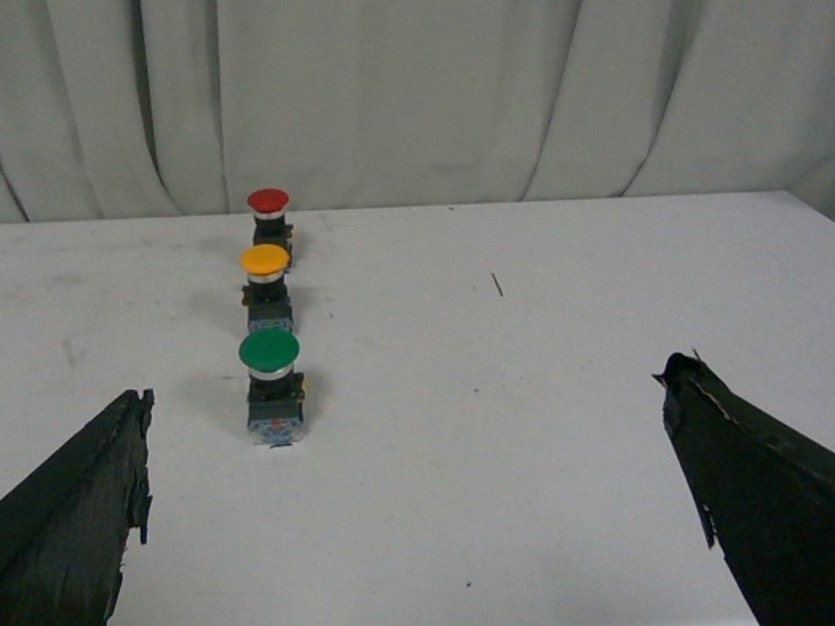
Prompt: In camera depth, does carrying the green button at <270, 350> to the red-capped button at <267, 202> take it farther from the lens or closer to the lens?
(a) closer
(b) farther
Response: b

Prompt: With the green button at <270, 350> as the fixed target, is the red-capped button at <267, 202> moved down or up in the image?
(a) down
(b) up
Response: a

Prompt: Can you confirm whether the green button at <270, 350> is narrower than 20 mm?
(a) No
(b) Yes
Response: a

